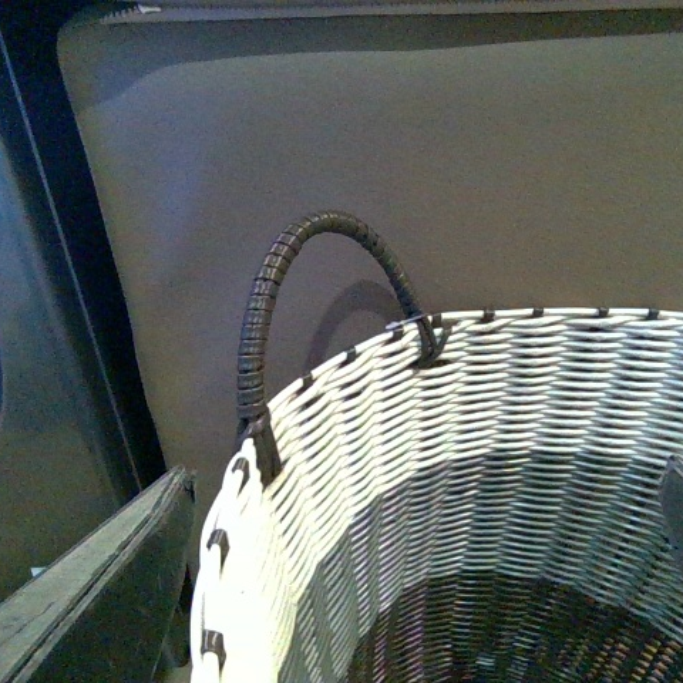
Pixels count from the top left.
Q1. In this image, how far are the gripper's fingertips from the basket at column 552, row 343? A rough figure will do.
A1. 30 centimeters

